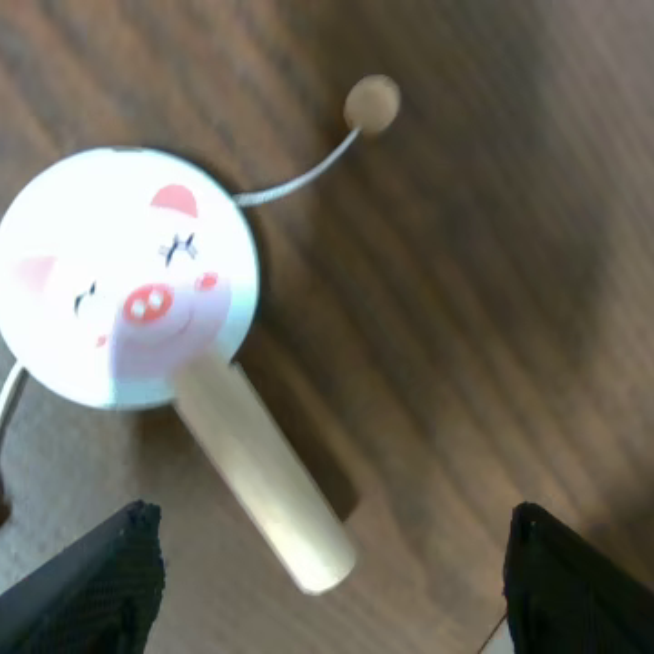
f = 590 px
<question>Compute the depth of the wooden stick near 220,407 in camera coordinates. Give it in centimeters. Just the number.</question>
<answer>12.3</answer>
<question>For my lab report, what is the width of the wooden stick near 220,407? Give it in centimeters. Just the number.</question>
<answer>1.5</answer>
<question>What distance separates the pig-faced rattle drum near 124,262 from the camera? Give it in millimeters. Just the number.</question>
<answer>115</answer>
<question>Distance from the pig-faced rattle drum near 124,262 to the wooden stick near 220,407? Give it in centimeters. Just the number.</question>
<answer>3.5</answer>
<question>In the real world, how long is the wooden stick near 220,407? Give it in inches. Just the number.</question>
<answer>2.3</answer>
